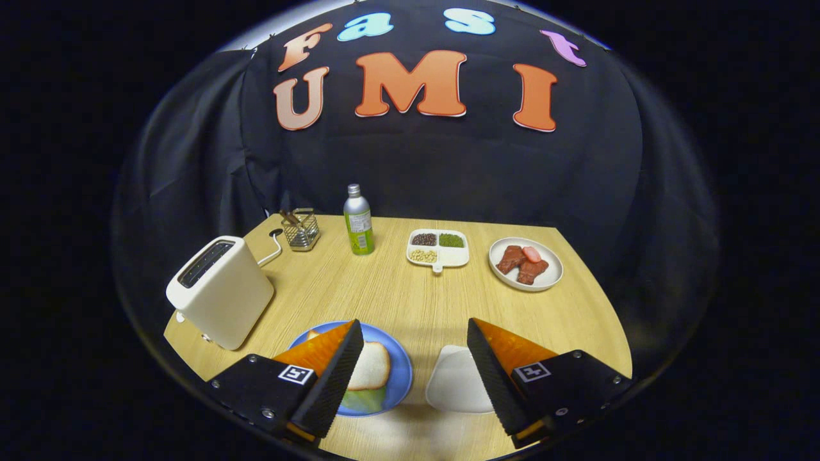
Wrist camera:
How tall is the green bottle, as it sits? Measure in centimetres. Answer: 19.1 centimetres
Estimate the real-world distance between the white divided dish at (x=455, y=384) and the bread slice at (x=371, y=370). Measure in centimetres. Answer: 12.8 centimetres
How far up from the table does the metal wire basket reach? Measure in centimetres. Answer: 10.1 centimetres
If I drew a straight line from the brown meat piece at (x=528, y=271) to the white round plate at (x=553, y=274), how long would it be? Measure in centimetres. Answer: 8.3 centimetres
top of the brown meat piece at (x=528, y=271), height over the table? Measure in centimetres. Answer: 2.5 centimetres
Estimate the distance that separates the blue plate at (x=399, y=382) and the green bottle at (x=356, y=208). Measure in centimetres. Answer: 41.4 centimetres
